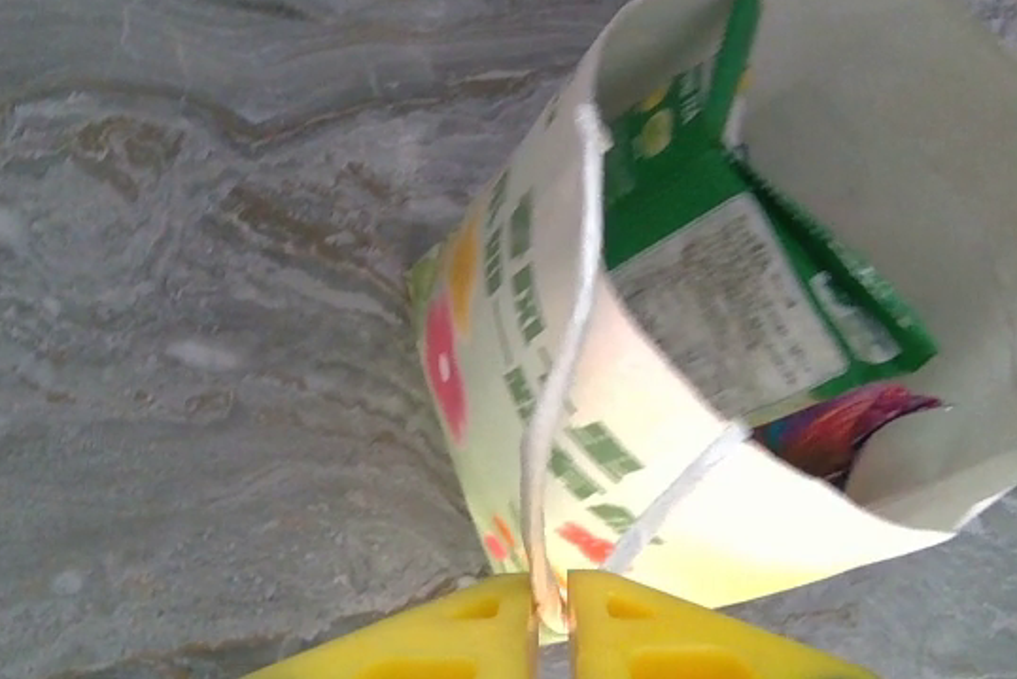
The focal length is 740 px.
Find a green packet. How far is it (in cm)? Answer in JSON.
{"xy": [758, 303], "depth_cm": 20.4}
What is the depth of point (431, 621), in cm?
7.6
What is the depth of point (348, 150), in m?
0.435
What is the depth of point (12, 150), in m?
0.364
